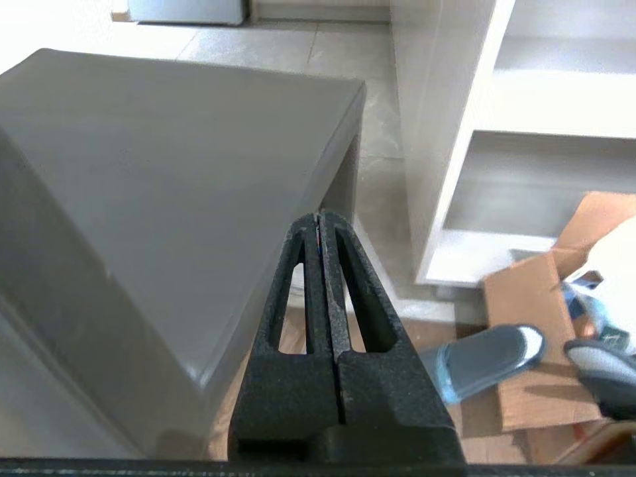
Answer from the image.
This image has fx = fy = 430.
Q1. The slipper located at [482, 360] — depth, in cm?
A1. 65.3

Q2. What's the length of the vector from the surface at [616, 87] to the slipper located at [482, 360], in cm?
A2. 44.3

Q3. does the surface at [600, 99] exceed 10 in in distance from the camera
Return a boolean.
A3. True

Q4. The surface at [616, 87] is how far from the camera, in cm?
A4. 64.5

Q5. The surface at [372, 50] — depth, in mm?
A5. 1871

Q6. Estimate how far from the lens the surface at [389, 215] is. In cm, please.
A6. 111.4

